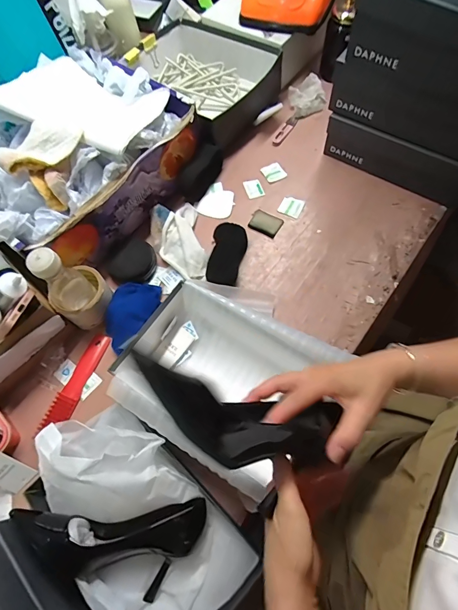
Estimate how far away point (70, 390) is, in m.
0.576
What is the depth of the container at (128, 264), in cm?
65.7
